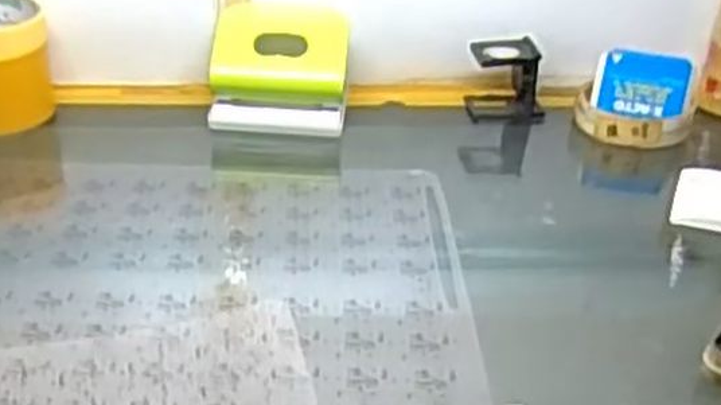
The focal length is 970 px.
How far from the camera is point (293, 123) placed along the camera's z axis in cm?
72.6

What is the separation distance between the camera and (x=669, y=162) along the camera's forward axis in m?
0.75

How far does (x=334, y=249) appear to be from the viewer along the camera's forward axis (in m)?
0.58

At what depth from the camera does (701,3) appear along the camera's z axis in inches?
30.86

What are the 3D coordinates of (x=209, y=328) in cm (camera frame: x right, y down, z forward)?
(-7.9, 6.6, 49.6)

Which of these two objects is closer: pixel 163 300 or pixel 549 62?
pixel 163 300

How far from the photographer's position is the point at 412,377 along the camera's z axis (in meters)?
0.48

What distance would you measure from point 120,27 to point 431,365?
418 mm

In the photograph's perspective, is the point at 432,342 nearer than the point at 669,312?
Yes

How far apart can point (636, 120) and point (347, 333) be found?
33.6 cm

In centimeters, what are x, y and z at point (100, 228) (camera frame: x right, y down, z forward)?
(-16.0, 1.6, 58.6)

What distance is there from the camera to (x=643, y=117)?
0.74m

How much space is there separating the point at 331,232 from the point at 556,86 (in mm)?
309

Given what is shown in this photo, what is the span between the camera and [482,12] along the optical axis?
803mm

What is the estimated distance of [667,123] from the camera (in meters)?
0.73

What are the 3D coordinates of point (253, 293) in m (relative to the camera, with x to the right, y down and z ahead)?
(-0.059, 0.050, 0.527)

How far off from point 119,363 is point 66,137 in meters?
0.33

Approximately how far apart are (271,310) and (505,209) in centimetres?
44.6

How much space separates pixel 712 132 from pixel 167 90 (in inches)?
17.43

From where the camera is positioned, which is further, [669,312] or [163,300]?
[669,312]

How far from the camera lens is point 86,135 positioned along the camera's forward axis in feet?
2.48
